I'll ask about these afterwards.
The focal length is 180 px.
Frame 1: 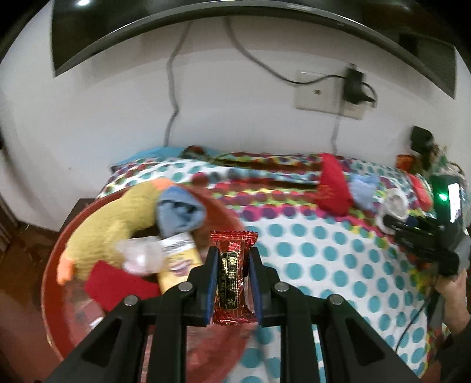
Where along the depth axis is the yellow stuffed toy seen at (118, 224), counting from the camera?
18.0 centimetres
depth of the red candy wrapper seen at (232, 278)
9.9 centimetres
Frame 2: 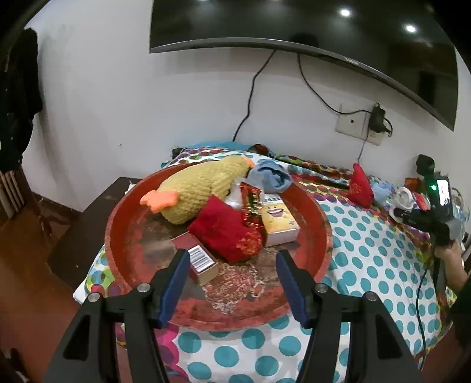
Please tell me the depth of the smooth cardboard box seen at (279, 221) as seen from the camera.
24.6 centimetres
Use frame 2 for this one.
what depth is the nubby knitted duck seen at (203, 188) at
24.2 centimetres
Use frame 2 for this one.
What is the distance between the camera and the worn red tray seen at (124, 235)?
23.4 centimetres
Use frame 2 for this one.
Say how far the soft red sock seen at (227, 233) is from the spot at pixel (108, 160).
72.2 centimetres
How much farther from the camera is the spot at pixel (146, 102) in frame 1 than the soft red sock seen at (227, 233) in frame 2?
11.4 centimetres
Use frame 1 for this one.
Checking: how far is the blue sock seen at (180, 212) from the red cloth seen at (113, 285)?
10.9 centimetres
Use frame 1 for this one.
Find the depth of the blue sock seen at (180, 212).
19.6 centimetres
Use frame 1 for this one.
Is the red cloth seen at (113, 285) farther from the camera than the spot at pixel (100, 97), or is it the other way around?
The spot at pixel (100, 97)
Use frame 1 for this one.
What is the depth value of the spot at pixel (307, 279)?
19.6 centimetres
